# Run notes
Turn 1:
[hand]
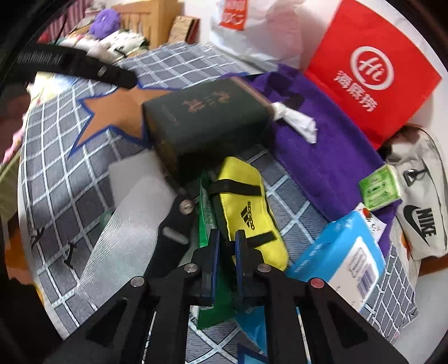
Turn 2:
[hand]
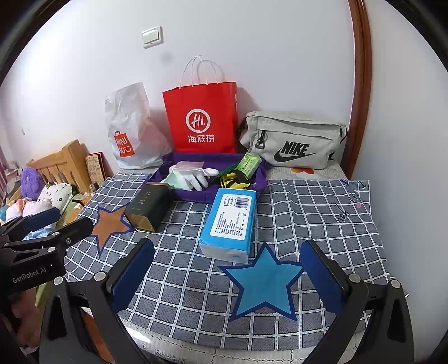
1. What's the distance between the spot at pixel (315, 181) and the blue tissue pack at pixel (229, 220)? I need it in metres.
~0.335 metres
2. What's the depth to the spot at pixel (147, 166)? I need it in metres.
~0.602 metres
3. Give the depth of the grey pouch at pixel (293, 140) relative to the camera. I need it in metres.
~0.508 metres
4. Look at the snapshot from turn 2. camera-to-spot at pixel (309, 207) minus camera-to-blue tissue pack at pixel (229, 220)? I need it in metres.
~0.087 metres
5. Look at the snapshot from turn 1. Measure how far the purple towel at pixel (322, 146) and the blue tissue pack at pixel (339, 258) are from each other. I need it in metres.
~0.190 metres
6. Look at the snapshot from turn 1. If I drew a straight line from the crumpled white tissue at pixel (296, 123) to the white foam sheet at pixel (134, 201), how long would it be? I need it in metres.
~0.231 metres
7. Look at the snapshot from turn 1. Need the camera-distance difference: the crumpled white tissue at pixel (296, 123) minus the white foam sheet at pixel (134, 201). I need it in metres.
~0.126 metres
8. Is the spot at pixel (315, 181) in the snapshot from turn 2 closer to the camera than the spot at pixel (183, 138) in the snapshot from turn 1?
Nope
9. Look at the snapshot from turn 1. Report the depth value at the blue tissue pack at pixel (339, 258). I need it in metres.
~0.116 metres
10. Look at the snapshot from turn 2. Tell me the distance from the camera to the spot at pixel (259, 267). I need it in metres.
~0.303 metres
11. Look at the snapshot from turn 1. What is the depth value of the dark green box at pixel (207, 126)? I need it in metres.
~0.135 metres
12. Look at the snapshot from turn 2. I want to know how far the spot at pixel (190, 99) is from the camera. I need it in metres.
~0.491 metres
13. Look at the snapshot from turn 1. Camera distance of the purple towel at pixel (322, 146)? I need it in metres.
~0.242 metres
